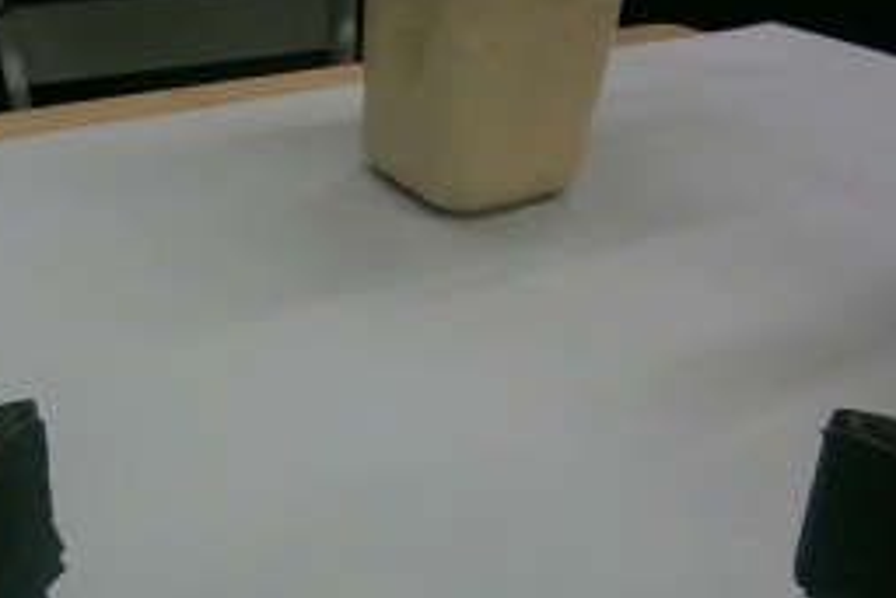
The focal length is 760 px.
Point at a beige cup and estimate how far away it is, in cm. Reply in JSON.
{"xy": [488, 92], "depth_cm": 28.5}
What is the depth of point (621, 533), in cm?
19.4
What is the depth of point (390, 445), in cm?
21.5
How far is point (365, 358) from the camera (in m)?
0.247
